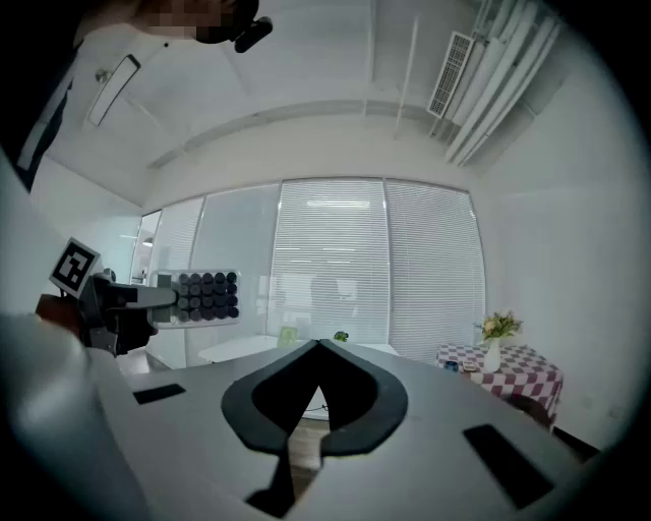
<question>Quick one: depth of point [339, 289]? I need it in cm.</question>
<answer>Depth: 125.0 cm.</answer>
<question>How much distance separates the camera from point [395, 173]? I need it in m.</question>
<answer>It's 1.347 m away.</answer>
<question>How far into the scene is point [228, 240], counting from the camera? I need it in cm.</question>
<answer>Roughly 142.8 cm.</answer>
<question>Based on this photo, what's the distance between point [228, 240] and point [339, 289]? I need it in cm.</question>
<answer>It comes to 121.8 cm.</answer>
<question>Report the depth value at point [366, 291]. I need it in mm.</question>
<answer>About 1226 mm.</answer>
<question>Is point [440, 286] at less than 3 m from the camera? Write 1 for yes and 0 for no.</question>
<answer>1</answer>
